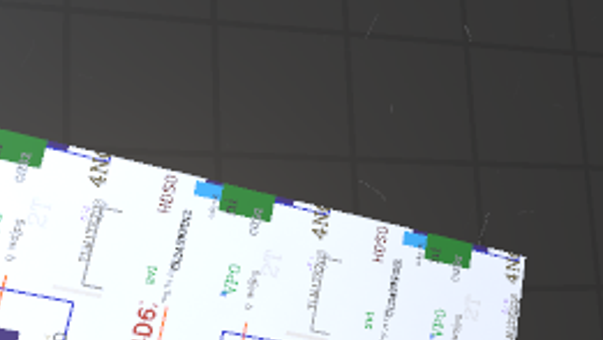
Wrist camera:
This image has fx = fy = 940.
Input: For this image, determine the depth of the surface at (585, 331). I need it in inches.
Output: 16.1 inches
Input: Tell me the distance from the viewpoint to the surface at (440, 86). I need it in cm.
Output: 42.4 centimetres
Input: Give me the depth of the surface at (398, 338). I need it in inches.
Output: 15.3 inches
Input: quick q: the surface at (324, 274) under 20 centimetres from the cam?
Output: no
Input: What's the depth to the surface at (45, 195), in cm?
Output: 37.2 centimetres
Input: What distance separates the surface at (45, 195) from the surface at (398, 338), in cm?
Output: 14.9 centimetres
